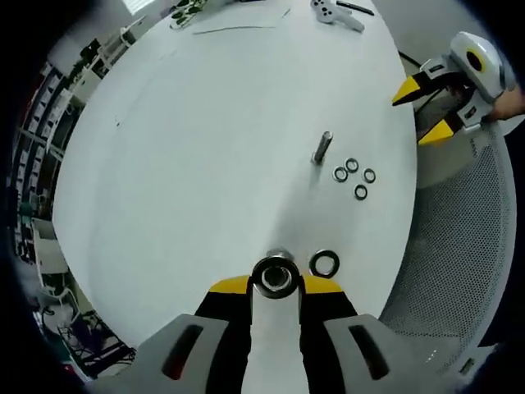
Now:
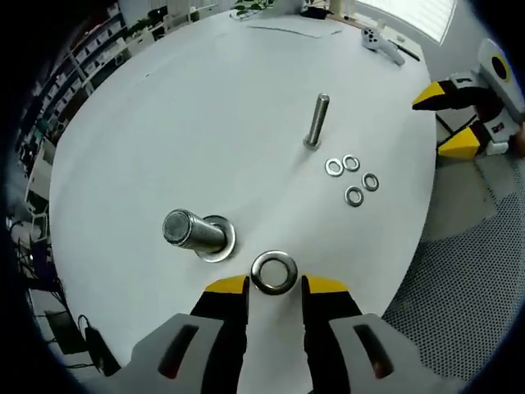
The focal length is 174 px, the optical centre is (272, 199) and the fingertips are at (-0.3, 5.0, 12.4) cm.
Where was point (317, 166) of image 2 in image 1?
[327, 176]
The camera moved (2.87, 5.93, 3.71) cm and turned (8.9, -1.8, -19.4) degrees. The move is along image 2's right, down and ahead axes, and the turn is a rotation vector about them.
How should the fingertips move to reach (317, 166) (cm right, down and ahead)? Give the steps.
Same point in image 1: (327, 176)
Lens distortion: small
Corrected for the turn = (327, 176) rotated by (-8.9, 1.8, 19.4) degrees = (333, 223)
Shift in y = 223 - 166 = 57 px
Pixels from centre = 223 - 199 = 24 px
Depth = (focal length · move down - pixels from centre · move ahead) / shift = (174 · 5.93 - 24 · 3.71) / 57 = (1031.82 - 89.04) / 57 = 942.78 / 57 = 16.5 cm
Right of the camera ≈ 4.5 cm
Down from the camera ≈ -3.3 cm
From the fingertips = (right, down, depth) - fingertips = (4.5, -3.3, 16.5) - (-0.3, 5.0, 12.4) = (4.8, -8.3, 4.1) cm
If I closed now, would that point be between the fingertips? no
